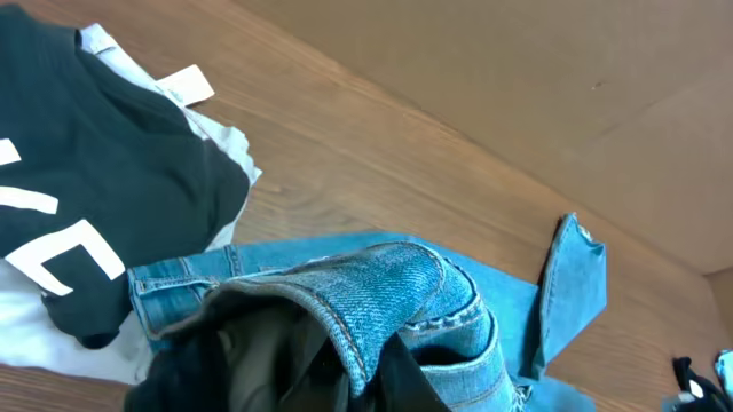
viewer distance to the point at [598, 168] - 71 centimeters
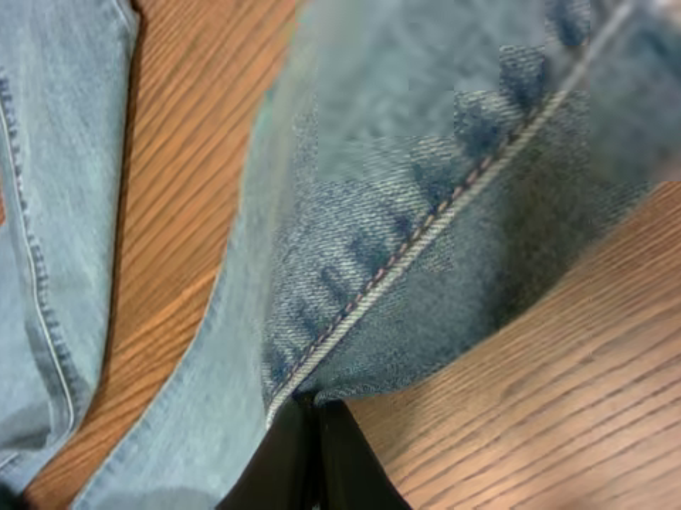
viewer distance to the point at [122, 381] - 35 centimeters
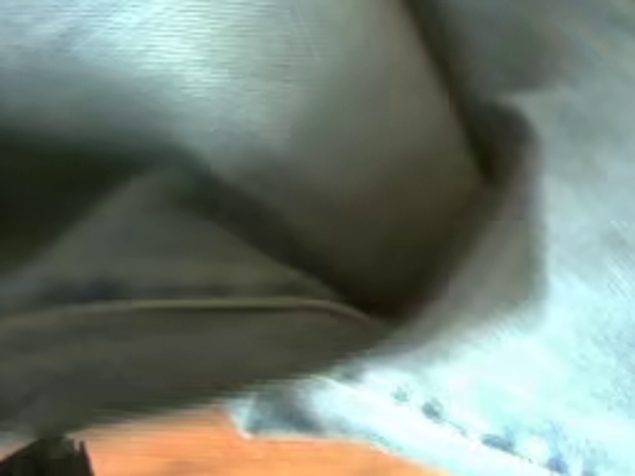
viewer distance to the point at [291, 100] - 18 centimeters
